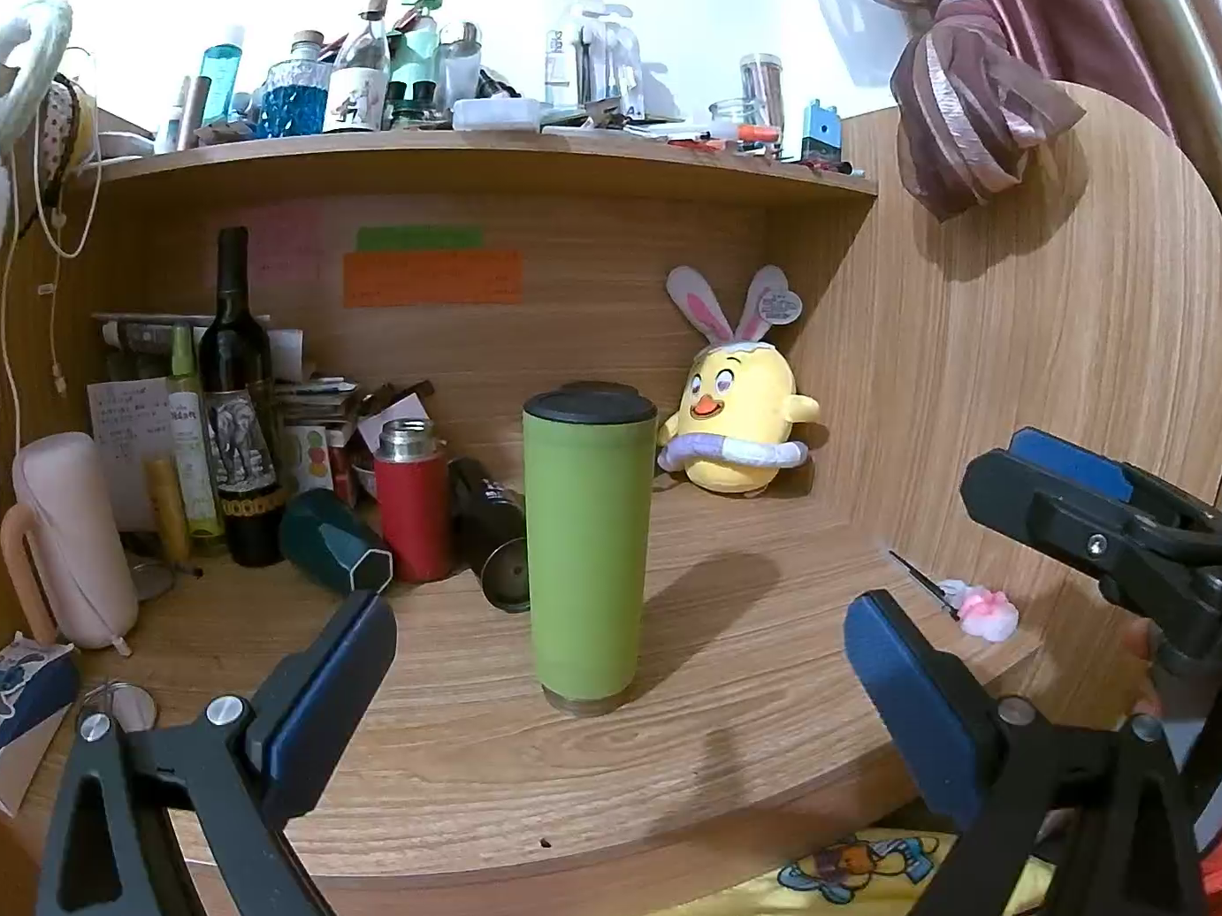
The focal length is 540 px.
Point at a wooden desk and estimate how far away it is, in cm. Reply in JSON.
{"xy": [463, 754], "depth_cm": 25.1}
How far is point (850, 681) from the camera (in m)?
0.316
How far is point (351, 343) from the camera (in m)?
0.560
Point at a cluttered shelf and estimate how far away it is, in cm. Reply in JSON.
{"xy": [481, 153], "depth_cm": 36.9}
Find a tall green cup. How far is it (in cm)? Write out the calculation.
Location: (589, 551)
Edge pixels: (526, 543), (648, 543)
Size in pixels = 648 - 526 = 122 px
Real size ~ 6.1 cm
Distance = focal length * real size / size in pixels = 540 * 6.1 / 122 = 27.0 cm
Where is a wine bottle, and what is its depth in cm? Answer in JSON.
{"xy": [240, 400], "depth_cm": 36.1}
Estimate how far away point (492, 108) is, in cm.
32.8
